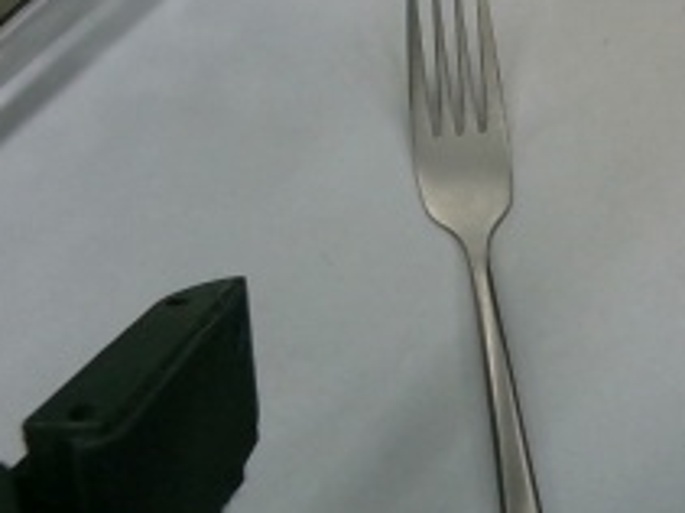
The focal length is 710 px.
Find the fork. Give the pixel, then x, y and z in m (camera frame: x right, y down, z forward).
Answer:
(475, 251), at (0.032, -0.001, 0.167)

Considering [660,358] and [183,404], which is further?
[660,358]

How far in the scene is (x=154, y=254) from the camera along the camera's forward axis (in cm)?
17.7

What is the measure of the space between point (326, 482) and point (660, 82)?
0.13 metres

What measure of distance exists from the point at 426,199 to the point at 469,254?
1.7cm

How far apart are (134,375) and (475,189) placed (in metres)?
0.11

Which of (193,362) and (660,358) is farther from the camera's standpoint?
(660,358)

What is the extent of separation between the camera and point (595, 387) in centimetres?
15.6

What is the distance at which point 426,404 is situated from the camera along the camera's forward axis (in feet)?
0.53

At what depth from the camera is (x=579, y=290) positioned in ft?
0.53

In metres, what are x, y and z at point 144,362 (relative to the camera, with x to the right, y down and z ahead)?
(-0.020, 0.011, 0.079)

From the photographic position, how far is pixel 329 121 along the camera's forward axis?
0.18 meters

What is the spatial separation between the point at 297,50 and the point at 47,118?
64 millimetres

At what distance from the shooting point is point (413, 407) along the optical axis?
0.16 metres

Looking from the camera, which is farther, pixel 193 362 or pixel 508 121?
pixel 508 121

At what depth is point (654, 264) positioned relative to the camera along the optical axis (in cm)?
16.2

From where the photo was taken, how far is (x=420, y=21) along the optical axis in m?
0.18

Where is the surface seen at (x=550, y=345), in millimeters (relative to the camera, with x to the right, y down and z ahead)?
(49, 21, 160)
